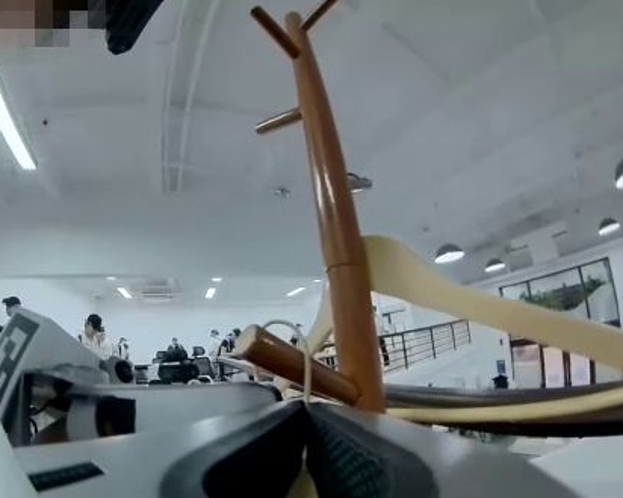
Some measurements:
[request] At what distance from the camera does the spot at pixel column 139, row 158 appear? [meters] Just the number.
[reply] 2.36
[request] Depth check: which is nearer the camera, the spot at pixel column 200, row 123 or the low peg at pixel column 294, row 367?
[reply] low peg at pixel column 294, row 367
[request] If I'm looking through this camera, how far away is the spot at pixel column 278, row 417? [meters] Just the number.
[reply] 0.08
[request] At what distance from the camera does the spot at pixel column 380, row 200 appear? [meters] Just the number.
[reply] 4.04
